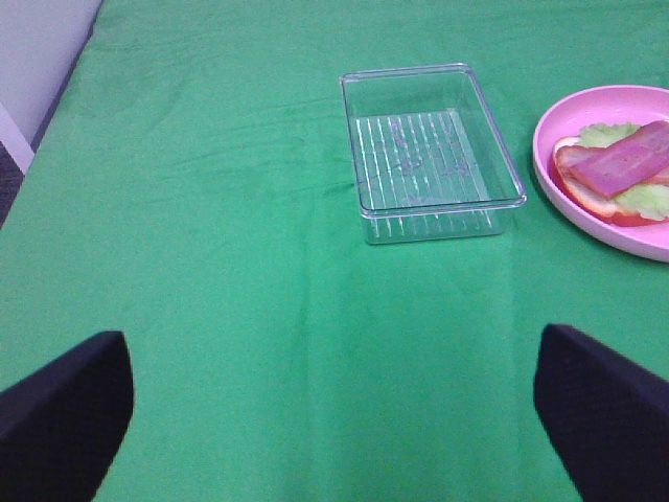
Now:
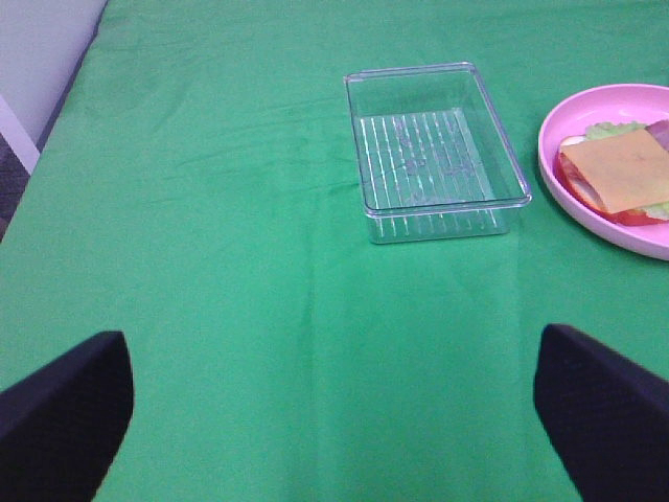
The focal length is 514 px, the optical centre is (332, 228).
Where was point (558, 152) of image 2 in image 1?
[553, 152]
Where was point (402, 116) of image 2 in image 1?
[398, 117]
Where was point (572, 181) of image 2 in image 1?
[566, 181]
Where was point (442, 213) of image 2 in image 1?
[437, 214]
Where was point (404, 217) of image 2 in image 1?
[399, 217]
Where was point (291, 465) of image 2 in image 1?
[286, 466]
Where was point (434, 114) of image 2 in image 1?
[429, 115]
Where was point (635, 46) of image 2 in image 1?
[629, 47]
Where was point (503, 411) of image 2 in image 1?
[498, 411]
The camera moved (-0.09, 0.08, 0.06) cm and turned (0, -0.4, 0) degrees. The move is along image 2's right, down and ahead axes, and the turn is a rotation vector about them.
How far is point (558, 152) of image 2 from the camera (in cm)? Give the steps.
In image 1: (553, 152)
Lens distortion: small
Corrected for the turn = (553, 152) rotated by (0, 0.4, 0) degrees = (557, 152)
Disparity in x = 557 - 558 = -1 px, too small to triangulate
Depth by eye ≈ 46.8 cm
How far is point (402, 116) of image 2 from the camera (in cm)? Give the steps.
In image 1: (398, 117)
Lens distortion: small
Corrected for the turn = (398, 117) rotated by (0, 0.4, 0) degrees = (402, 117)
Disparity in y = 117 - 116 = 1 px, too small to triangulate
Depth by eye ≈ 55.0 cm
